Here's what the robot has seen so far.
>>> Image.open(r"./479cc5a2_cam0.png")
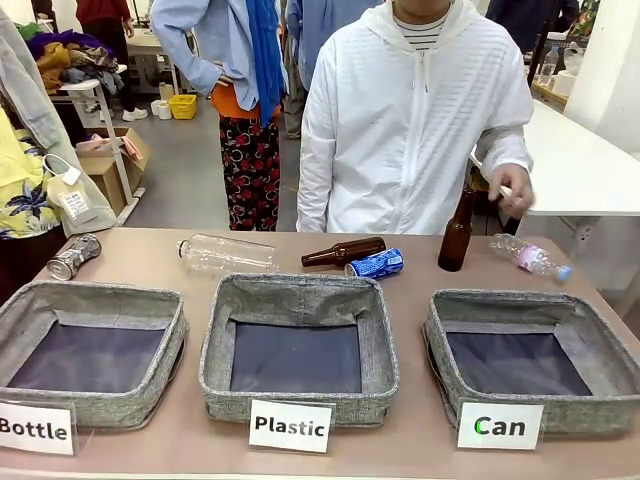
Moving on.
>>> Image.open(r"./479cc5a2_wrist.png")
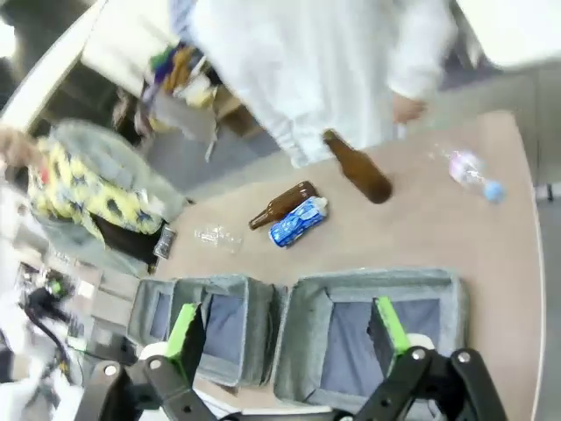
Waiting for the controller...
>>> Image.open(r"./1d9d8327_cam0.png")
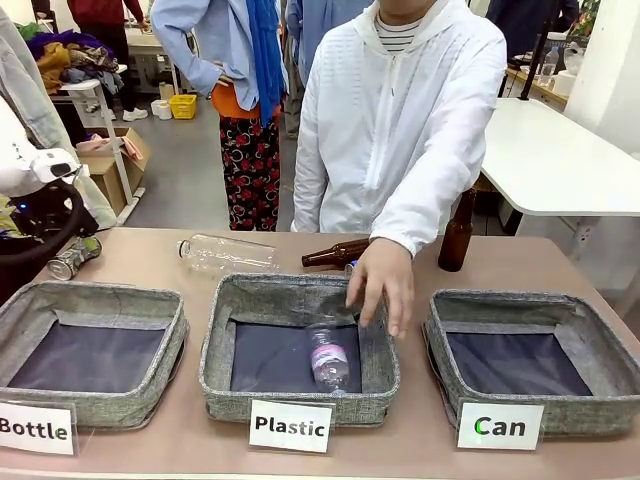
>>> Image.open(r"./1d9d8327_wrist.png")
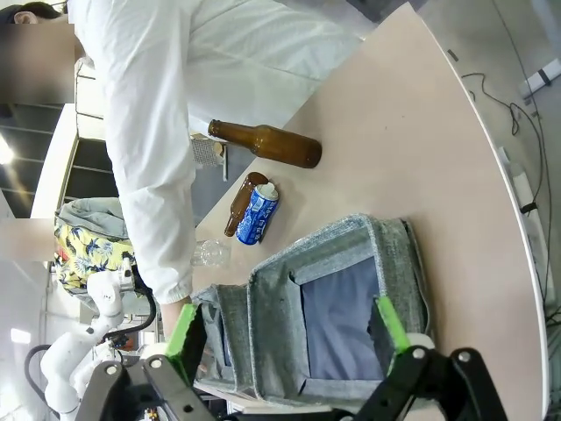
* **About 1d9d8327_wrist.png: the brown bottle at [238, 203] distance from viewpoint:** 70 centimetres
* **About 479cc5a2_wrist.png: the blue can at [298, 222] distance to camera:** 66 centimetres
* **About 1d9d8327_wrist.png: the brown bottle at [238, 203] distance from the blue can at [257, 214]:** 9 centimetres
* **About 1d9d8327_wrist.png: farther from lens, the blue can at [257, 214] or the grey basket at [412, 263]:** The blue can
